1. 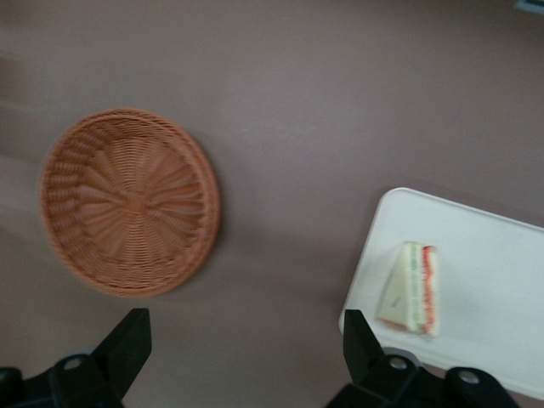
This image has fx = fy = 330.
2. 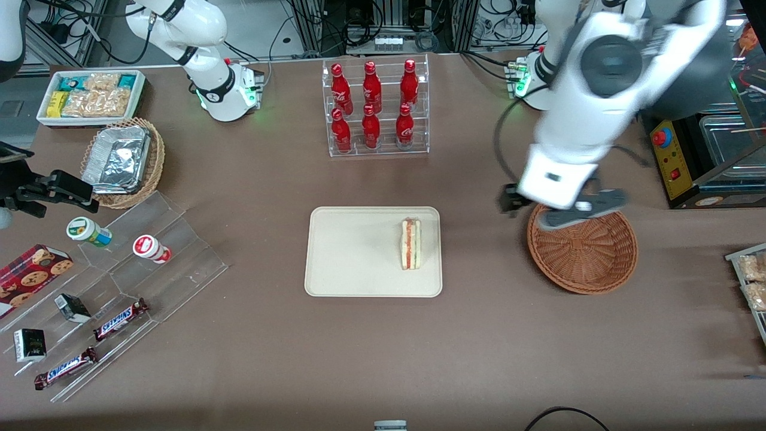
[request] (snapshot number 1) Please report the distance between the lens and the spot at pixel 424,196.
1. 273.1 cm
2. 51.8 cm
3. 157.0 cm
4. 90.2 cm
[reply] 2
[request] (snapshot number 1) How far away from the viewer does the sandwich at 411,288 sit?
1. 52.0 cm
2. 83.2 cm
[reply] 1
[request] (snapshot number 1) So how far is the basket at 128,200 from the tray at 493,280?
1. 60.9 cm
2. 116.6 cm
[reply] 1
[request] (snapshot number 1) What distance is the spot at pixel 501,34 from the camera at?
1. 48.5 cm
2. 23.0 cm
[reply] 1
